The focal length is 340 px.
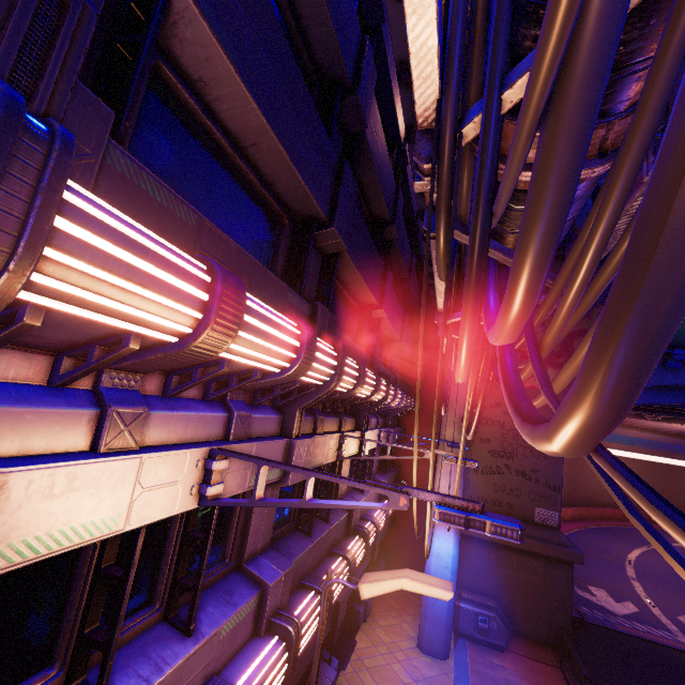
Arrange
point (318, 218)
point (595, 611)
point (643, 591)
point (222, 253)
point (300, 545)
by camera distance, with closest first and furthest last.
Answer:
point (222, 253) → point (318, 218) → point (300, 545) → point (595, 611) → point (643, 591)

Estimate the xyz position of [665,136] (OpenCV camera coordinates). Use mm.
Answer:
(839, -535, 890)

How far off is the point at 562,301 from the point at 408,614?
17.1 m

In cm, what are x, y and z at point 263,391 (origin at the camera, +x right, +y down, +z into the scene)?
(-133, 82, 578)

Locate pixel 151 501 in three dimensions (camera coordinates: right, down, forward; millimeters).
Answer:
(-1786, 1486, 3201)

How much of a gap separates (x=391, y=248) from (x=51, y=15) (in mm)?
11605

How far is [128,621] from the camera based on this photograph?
3875mm

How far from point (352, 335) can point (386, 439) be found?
6.52m

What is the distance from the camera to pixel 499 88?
222cm

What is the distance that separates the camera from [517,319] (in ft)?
7.25

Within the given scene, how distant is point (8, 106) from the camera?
149 centimetres

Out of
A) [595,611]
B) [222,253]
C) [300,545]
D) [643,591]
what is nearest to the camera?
[222,253]

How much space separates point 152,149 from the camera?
365 centimetres

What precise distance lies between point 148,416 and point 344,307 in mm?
7184

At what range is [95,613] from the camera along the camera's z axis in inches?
129

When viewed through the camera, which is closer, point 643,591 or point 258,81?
point 258,81

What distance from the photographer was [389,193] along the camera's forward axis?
11008 millimetres

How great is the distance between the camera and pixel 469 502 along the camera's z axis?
3.06m

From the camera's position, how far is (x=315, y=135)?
5.67m

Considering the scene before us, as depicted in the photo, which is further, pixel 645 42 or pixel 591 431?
pixel 645 42

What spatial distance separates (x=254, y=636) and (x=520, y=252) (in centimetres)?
656

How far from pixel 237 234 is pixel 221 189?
65cm

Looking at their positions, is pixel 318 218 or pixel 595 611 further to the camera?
pixel 595 611
